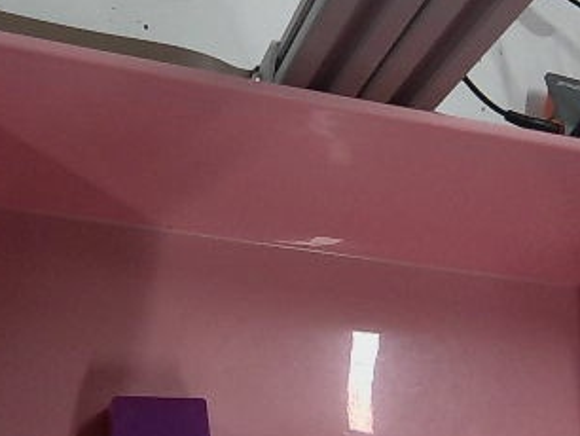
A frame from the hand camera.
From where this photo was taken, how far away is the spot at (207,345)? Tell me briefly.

Measured from the camera, the spot at (207,345) is 32.5 centimetres away.

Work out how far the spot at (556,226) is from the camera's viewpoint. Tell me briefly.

The camera sees the spot at (556,226) at a depth of 33.1 centimetres.

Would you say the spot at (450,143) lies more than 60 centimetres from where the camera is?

Nope

